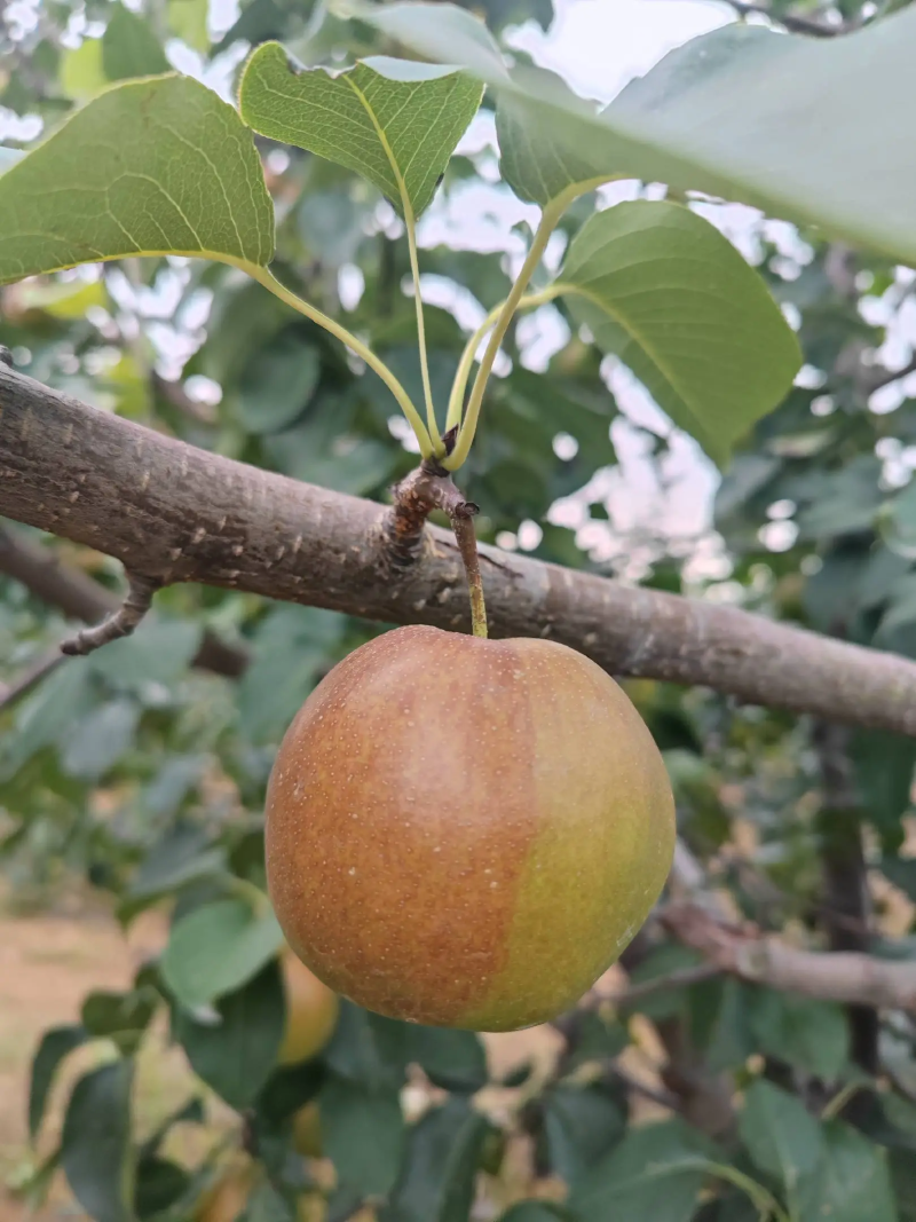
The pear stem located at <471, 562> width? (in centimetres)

0.3 centimetres

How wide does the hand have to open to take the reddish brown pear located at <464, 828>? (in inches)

2.9 inches

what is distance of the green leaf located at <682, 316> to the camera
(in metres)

0.293 metres

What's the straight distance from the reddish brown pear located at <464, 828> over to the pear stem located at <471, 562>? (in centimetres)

5.4 centimetres

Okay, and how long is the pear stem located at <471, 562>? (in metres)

0.026 metres

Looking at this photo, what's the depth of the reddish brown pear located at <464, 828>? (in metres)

0.214 metres

